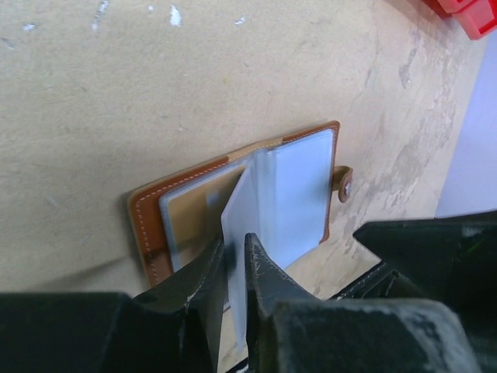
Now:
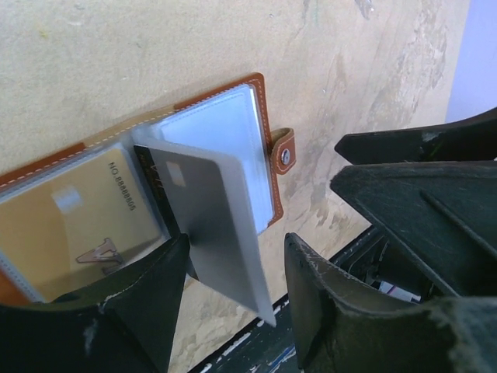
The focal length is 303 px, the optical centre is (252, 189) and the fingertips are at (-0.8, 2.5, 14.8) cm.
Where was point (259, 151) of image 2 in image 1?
[326, 182]
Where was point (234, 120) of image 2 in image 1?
[317, 156]
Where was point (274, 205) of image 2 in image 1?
[324, 228]
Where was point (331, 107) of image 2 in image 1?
[370, 154]
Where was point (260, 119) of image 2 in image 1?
[332, 156]
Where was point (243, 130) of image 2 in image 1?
[320, 164]
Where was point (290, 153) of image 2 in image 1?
[350, 186]
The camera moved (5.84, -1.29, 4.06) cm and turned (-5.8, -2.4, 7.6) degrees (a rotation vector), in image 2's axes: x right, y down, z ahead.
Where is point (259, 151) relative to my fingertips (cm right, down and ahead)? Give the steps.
In image 1: (326, 182)
Lens distortion: small
Without the rotation = (326, 182) rotated by (5.8, 2.4, -7.6) degrees = (337, 140)
Parallax in x = 337 − 259 = 78 px
Pixels from centre = 337 − 252 = 85 px
Depth = (focal length × move right − pixels from centre × move ahead) ÷ parallax = (303 × 5.84 − 85 × 4.06) ÷ 78 = (1769.52 − 345.1) ÷ 78 = 1424.42 ÷ 78 = 18.3 cm
Right of the camera = (x − centre x) × depth ÷ focal length = (259 − 252) × 18.3 ÷ 303 = 0.4 cm
Down from the camera = (y − centre y) × depth ÷ focal length = (151 − 189) × 18.3 ÷ 303 = -2.3 cm
From the fingertips = (right, down, depth) − fingertips = (0.4, -2.3, 18.3) − (-0.8, 2.5, 14.8) = (1.2, -4.8, 3.5) cm
Would the fingertips close on that exact spot? no
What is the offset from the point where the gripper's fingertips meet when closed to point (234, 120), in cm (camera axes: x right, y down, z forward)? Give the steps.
In image 1: (317, 156)
Lens distortion: small
Without the rotation = (317, 156) rotated by (5.8, 2.4, -7.6) degrees = (325, 115)
Parallax in x = 325 − 234 = 91 px
Pixels from centre = 325 − 252 = 73 px
Depth = (focal length × move right − pixels from centre × move ahead) ÷ parallax = (303 × 5.84 − 73 × 4.06) ÷ 91 = (1769.52 − 296.38) ÷ 91 = 1473.14 ÷ 91 = 16.2 cm
Right of the camera = (x − centre x) × depth ÷ focal length = (234 − 252) × 16.2 ÷ 303 = -1.0 cm
Down from the camera = (y − centre y) × depth ÷ focal length = (120 − 189) × 16.2 ÷ 303 = -3.7 cm
From the fingertips = (right, down, depth) − fingertips = (-1.0, -3.7, 16.2) − (-0.8, 2.5, 14.8) = (-0.2, -6.2, 1.4) cm
Would the fingertips close on that exact spot? no
